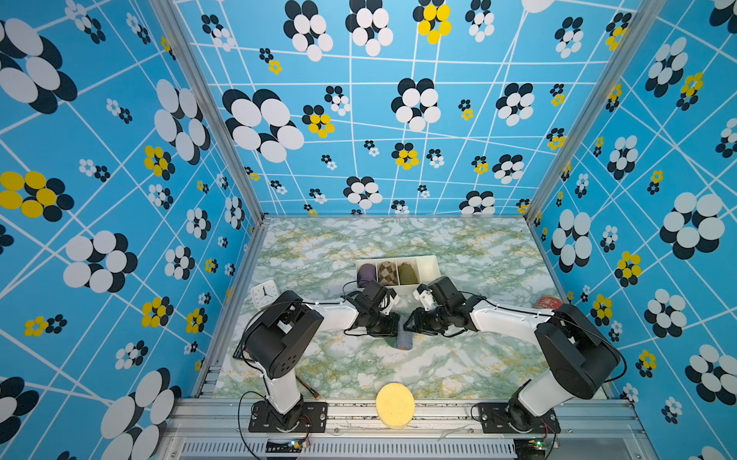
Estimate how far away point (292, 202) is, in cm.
121.3
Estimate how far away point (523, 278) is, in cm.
102.9
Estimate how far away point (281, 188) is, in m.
1.153
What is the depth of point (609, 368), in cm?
45.8
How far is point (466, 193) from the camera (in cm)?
118.0
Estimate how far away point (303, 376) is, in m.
0.822
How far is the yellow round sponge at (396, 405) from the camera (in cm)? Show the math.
True size ≈ 10.2 cm
Edges: (376, 405), (415, 405)
Size in pixels = 415 - 376 = 39 px
Focal length ≈ 280 px
Depth = focal length · true size / size in pixels = 280 · 10.2 / 39 = 73.2 cm
